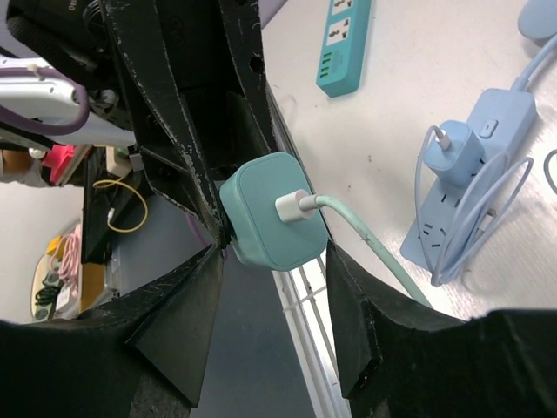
1. Stretching a string straight from the camera to each, which of the light blue power strip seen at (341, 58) or the teal charger plug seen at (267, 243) needs less string?
The teal charger plug.
2. If the only one of the teal charger plug and the light blue power strip left unmoved is the one nearest the lens, is the light blue power strip left unmoved?
No.
3. Which of left or right would make the claim 'the light blue power strip isn't on the gripper's ___' a lie, judging by the camera view?
Right.
